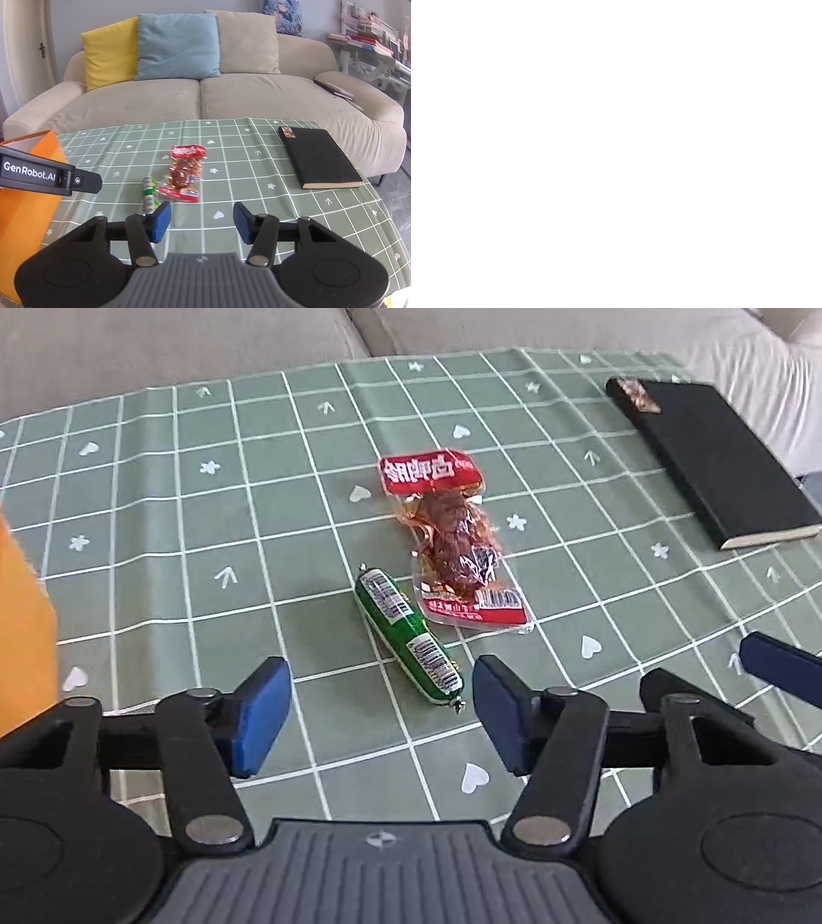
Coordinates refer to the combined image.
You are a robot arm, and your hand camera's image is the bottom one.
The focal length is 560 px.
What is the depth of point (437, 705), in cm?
26.8
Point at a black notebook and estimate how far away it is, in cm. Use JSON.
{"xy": [713, 463], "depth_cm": 40.5}
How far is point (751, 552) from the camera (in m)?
0.358
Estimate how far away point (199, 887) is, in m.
0.049
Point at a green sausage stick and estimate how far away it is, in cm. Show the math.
Position in the image: (408, 638)
Endpoints: (360, 572), (456, 703)
Apparent span = sqrt((456 - 360)^2 + (703 - 572)^2) = 162 px
True span: about 8.4 cm
Distance = focal length * true span / apparent span = 560 * 8.4 / 162 = 29.0 cm
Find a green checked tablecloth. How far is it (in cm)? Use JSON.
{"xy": [228, 515], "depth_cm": 34.3}
